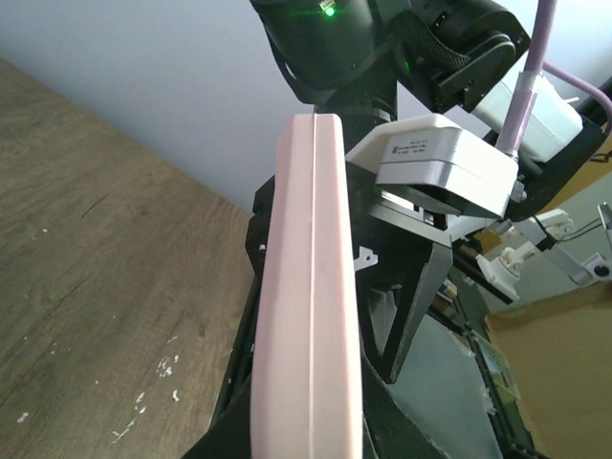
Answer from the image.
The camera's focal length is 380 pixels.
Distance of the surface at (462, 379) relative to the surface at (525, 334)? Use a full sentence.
A string stretched from the surface at (525, 334) to the surface at (462, 379) would measure 3038 millimetres.
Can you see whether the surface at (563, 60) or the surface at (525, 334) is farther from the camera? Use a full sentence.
From the camera's viewpoint, the farther of the surface at (563, 60) and the surface at (525, 334) is the surface at (525, 334).
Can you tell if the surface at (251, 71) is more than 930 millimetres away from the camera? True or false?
false
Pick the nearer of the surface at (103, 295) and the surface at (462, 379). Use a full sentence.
Comparing how far the surface at (103, 295) and the surface at (462, 379) are from the camera, the nearer is the surface at (103, 295).
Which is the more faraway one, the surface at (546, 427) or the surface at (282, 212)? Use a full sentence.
Comparing the surface at (546, 427) with the surface at (282, 212), the object at greater depth is the surface at (546, 427).
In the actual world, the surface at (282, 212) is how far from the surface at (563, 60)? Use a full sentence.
Between the surface at (282, 212) and the surface at (563, 60), the distance is 745 millimetres.
